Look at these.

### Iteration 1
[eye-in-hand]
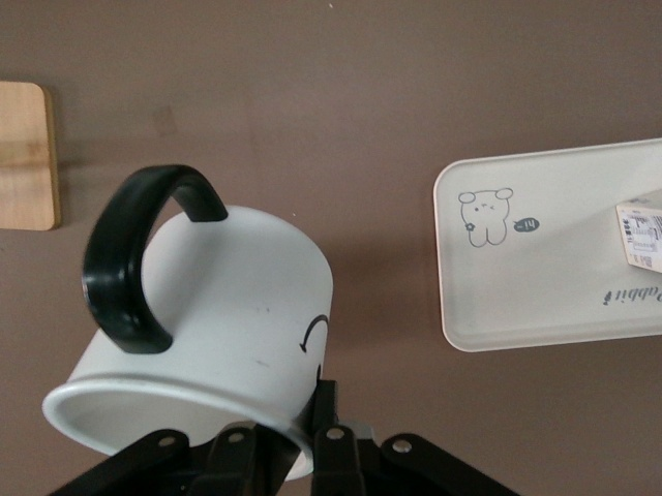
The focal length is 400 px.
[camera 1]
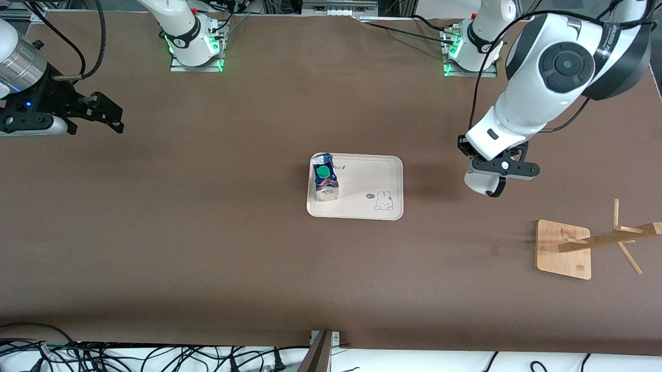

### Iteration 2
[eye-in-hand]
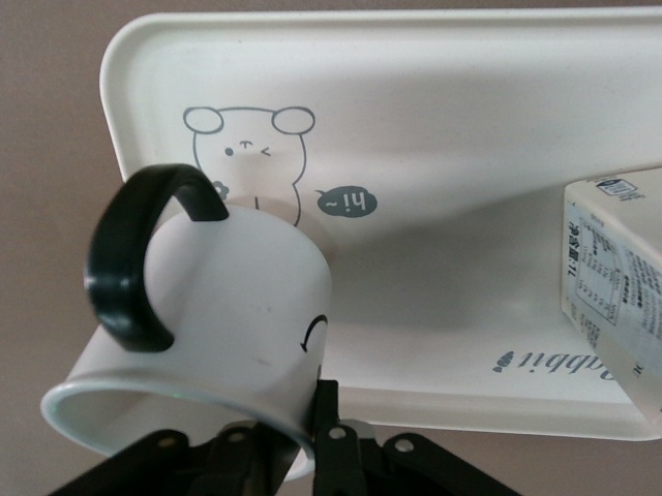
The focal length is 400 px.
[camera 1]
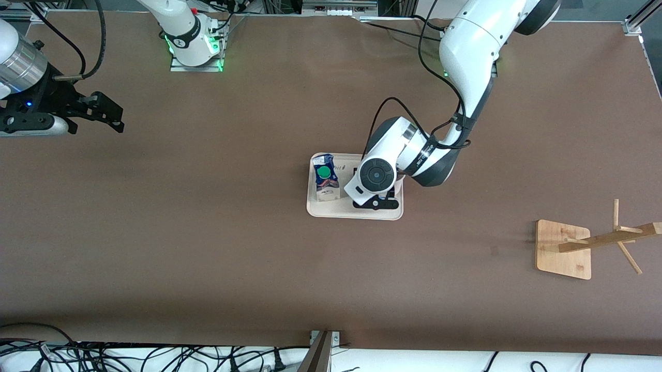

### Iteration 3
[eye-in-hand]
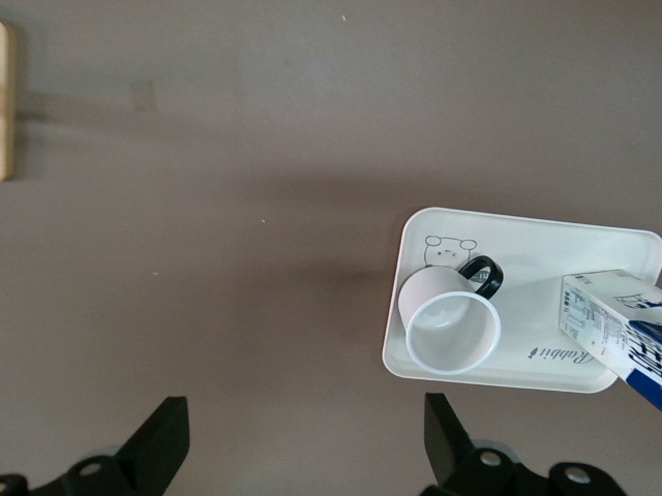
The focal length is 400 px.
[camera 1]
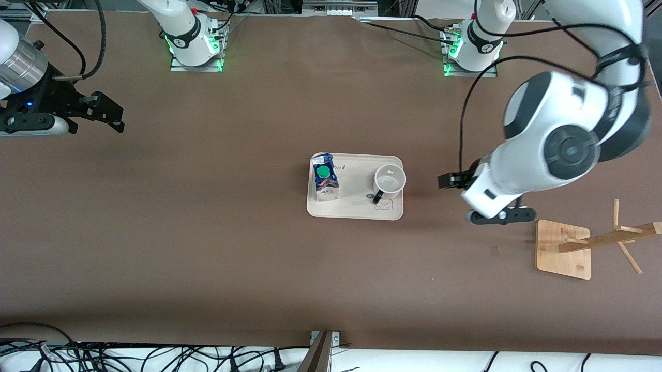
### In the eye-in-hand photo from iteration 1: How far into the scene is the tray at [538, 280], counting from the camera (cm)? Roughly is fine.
45

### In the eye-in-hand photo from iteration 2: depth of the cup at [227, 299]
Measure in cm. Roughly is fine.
13

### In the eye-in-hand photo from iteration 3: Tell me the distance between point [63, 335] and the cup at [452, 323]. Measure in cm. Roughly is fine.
48

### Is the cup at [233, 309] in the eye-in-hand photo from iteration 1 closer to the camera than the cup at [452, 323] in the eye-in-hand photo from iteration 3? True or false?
True.

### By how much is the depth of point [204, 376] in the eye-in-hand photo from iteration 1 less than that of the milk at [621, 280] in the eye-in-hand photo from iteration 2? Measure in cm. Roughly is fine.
3

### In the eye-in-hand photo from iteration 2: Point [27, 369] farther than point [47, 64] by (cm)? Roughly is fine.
10

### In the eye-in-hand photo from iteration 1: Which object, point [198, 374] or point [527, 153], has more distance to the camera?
point [527, 153]

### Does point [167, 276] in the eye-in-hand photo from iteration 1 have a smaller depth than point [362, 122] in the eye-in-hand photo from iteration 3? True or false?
True.

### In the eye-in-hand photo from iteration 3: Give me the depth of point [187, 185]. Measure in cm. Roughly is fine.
44

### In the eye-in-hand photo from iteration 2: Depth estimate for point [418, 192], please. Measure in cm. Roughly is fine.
19

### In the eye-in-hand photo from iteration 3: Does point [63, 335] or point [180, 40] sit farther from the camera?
point [63, 335]

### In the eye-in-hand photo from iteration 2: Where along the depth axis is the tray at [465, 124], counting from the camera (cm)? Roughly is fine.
17

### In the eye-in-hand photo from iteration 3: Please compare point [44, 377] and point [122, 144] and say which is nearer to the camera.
point [122, 144]

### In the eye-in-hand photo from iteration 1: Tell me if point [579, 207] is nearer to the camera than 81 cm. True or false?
True.

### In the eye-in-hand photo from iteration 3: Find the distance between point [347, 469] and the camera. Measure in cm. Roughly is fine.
56

